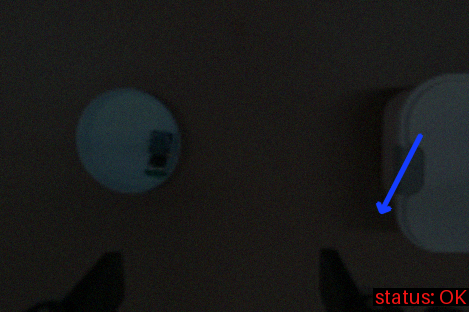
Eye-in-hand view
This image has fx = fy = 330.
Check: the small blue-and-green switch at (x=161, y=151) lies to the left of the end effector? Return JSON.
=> {"value": true}
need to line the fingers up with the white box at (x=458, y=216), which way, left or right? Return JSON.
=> {"value": "right"}
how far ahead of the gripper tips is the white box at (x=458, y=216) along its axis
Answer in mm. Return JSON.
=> {"value_mm": 262}
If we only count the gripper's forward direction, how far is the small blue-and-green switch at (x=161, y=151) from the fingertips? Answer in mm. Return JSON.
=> {"value_mm": 404}
